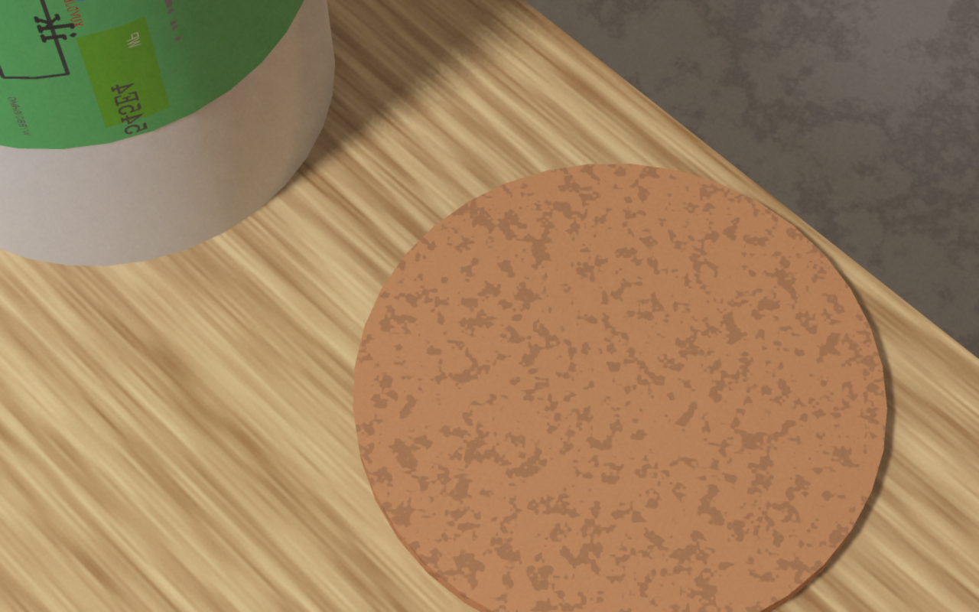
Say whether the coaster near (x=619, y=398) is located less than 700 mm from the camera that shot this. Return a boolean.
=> true
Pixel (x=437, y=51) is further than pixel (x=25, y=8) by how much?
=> 92 mm
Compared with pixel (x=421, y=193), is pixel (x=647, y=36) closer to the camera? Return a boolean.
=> false
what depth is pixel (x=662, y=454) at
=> 326 mm
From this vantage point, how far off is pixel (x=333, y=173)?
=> 360 mm
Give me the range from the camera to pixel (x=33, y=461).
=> 331 mm
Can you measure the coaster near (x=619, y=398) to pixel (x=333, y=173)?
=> 74 mm
